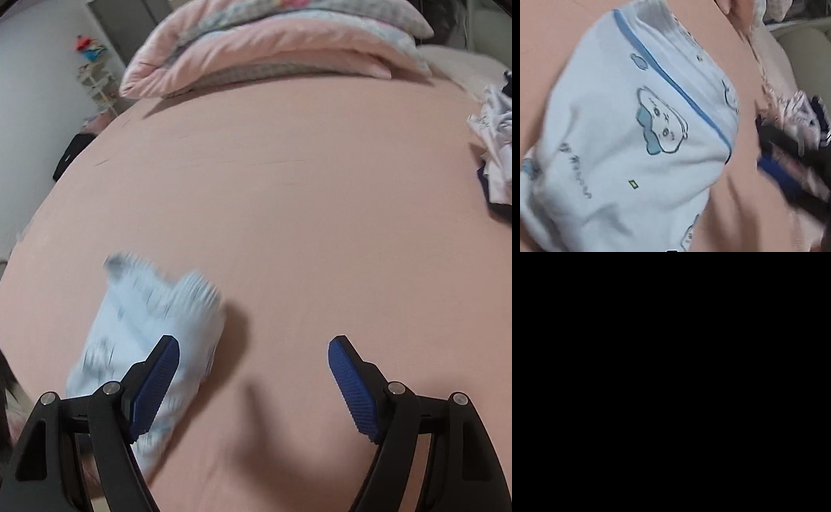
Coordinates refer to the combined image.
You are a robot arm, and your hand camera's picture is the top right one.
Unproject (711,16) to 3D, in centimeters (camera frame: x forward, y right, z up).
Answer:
(60.1, 9.5, 26.0)

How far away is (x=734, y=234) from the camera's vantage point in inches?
11.70

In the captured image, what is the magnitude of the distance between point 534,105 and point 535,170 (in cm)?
4.8

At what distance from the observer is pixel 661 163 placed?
0.154m

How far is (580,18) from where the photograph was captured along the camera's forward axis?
0.201 meters

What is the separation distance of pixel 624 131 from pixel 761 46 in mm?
1002

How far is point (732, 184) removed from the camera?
33.1 centimetres

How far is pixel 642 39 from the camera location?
0.187 metres

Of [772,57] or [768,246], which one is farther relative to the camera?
[772,57]

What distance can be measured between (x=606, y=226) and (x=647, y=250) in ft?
0.098

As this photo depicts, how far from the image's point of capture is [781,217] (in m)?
0.524

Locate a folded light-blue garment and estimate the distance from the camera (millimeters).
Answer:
(622, 159), 135 millimeters

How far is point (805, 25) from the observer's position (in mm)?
1498

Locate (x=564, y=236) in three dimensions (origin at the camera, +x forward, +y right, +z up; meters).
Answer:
(0.100, -0.046, -0.046)

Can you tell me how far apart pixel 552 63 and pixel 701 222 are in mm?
186

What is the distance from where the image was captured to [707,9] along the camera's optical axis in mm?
593

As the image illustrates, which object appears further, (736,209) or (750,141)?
(750,141)

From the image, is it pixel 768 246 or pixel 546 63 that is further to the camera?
pixel 768 246
